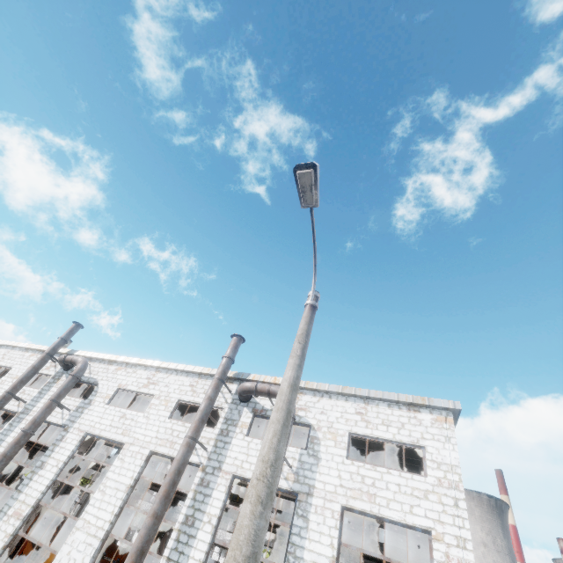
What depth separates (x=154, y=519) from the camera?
10.2 metres

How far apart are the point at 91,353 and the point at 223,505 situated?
1413cm

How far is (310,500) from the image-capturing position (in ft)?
34.3

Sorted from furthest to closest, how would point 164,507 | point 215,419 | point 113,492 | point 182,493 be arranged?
point 182,493
point 215,419
point 113,492
point 164,507

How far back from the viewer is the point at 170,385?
52.3ft

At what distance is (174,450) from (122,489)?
2.48 m

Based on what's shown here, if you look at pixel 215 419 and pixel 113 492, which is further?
pixel 215 419

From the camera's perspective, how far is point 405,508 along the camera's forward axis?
380 inches

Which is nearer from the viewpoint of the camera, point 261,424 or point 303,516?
point 303,516

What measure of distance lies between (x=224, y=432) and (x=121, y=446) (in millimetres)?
6273

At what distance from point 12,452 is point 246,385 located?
39.9 ft

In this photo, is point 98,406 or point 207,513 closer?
point 207,513

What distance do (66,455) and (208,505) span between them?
862 cm

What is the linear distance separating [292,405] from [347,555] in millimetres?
26017

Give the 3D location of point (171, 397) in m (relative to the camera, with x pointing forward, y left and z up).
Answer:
(15.36, 6.02, -6.31)

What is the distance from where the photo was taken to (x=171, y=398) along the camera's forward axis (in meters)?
15.3

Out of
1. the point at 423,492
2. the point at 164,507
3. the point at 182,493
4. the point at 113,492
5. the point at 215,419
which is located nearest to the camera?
the point at 423,492

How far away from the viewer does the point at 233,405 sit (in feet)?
46.3

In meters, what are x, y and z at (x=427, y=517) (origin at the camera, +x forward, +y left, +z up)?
(9.35, -4.87, -7.85)

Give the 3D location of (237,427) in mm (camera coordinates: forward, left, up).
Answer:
(13211, 2044, -6833)

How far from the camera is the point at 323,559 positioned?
363 inches

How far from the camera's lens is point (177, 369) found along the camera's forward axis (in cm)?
1647

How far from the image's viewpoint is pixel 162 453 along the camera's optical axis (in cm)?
1314
